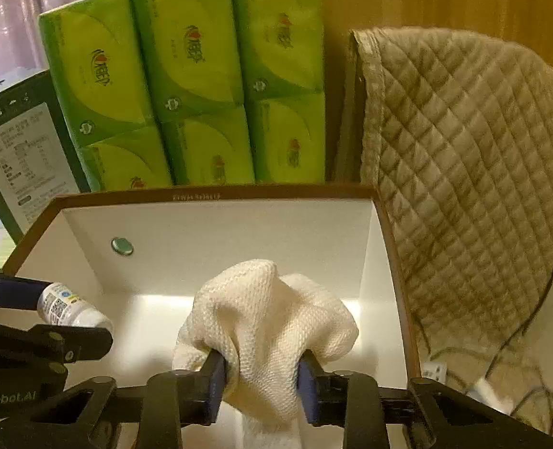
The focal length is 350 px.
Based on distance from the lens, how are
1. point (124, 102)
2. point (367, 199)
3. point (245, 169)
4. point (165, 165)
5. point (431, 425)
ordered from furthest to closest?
point (245, 169)
point (165, 165)
point (124, 102)
point (367, 199)
point (431, 425)

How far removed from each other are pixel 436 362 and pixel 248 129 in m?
0.490

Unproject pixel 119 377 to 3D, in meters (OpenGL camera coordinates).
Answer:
(-0.127, -0.120, -0.250)

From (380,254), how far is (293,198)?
68 millimetres

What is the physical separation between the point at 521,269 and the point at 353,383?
57.6 cm

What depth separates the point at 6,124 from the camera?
30.7 centimetres

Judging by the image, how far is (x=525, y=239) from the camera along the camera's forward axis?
476 millimetres

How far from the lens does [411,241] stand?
1.559 ft

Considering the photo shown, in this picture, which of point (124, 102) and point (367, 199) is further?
point (124, 102)

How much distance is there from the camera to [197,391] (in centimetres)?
9.2

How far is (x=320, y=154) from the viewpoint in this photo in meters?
0.386

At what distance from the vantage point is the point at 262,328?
125 mm

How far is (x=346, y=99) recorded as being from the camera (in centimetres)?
40.0

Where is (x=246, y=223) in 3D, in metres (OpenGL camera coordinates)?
(-0.021, 0.001, -0.253)

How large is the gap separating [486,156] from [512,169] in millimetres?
56

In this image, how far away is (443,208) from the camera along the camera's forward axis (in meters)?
0.447

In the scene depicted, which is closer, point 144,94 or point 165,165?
point 144,94

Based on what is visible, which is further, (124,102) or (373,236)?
(124,102)

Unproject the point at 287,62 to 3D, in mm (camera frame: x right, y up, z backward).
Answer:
(11, 152, -313)

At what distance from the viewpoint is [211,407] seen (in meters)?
0.094

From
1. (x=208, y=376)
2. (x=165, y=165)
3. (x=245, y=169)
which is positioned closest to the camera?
(x=208, y=376)

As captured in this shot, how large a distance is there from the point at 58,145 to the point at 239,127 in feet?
0.744

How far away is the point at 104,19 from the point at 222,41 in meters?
0.104
